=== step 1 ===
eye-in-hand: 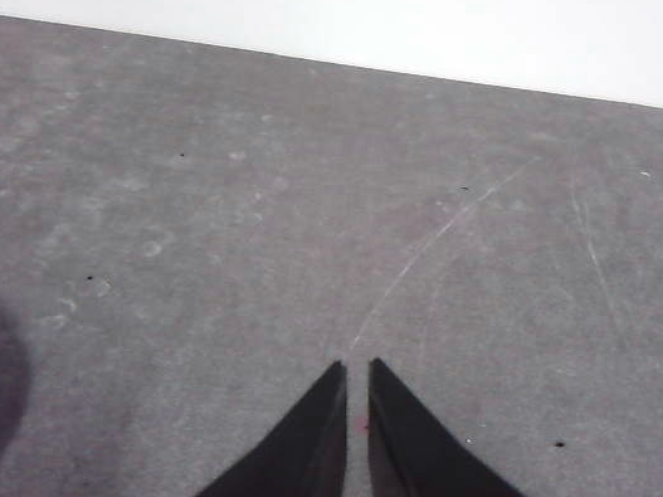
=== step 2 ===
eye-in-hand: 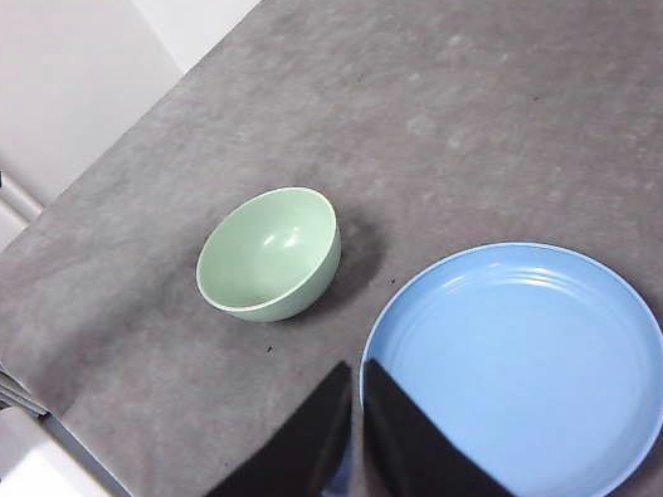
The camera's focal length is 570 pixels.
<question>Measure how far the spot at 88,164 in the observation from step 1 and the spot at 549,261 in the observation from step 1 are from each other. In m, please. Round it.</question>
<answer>From the spot at 88,164 in the observation from step 1 to the spot at 549,261 in the observation from step 1 it is 0.33 m.</answer>
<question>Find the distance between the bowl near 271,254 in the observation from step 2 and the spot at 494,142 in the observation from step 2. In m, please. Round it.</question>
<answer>The vector from the bowl near 271,254 in the observation from step 2 to the spot at 494,142 in the observation from step 2 has a length of 0.24 m.</answer>
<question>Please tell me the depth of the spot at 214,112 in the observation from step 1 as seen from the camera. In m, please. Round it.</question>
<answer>The picture puts the spot at 214,112 in the observation from step 1 at a depth of 0.52 m.</answer>
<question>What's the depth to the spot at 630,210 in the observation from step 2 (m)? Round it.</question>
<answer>Measured from the camera, the spot at 630,210 in the observation from step 2 is 0.43 m away.</answer>
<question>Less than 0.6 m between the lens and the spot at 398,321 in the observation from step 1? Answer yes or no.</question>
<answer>yes</answer>
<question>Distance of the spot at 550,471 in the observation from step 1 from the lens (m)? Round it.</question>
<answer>The scene depth at the spot at 550,471 in the observation from step 1 is 0.25 m.</answer>
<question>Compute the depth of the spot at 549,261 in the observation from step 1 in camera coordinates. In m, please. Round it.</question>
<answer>The spot at 549,261 in the observation from step 1 has a depth from the camera of 0.39 m.</answer>
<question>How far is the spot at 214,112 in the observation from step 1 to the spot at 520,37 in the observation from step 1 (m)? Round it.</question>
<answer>Between the spot at 214,112 in the observation from step 1 and the spot at 520,37 in the observation from step 1, the distance is 0.38 m.</answer>
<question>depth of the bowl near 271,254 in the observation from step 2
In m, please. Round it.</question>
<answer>From the lens, the bowl near 271,254 in the observation from step 2 is about 0.56 m away.</answer>
